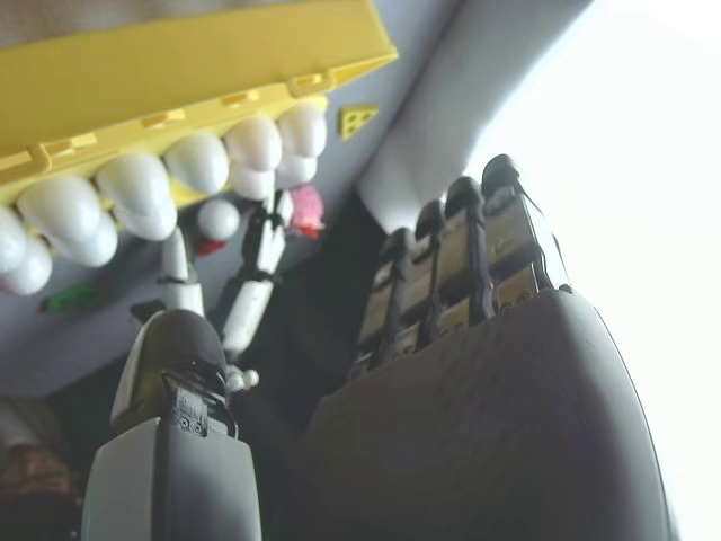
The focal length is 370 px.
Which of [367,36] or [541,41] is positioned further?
[541,41]

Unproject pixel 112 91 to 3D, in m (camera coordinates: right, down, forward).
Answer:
(-0.109, -0.079, 0.146)

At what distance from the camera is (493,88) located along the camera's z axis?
1.201 feet

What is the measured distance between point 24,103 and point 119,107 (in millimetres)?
30

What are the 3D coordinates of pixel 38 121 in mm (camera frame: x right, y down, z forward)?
(-128, -62, 133)

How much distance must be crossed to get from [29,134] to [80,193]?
10.0 cm

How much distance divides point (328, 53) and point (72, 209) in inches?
6.81

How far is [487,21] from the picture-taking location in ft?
1.120

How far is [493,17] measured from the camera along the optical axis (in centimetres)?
33.4

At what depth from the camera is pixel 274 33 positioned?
7.25 inches

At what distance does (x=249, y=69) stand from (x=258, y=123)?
103 mm

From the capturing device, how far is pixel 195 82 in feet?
0.536

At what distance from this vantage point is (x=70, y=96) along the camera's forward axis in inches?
5.45

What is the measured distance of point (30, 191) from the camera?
0.664 ft

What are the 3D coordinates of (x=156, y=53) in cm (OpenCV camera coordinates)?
(-9.7, -10.0, 15.5)

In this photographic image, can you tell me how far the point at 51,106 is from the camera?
13.5cm

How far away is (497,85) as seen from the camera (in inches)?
14.24

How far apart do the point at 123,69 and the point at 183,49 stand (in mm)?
27

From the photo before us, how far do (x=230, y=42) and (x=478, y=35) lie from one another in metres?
0.275
